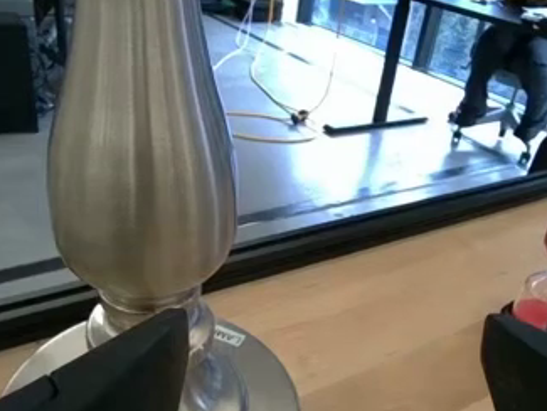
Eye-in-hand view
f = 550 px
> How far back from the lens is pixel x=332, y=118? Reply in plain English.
It's about 318.8 centimetres away.
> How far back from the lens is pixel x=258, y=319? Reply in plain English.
It's about 34.2 centimetres away.
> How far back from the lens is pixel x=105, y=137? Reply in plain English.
It's about 14.4 centimetres away.
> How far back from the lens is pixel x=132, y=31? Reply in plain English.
It's about 13.9 centimetres away.
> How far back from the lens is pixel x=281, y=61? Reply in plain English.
It's about 413.5 centimetres away.
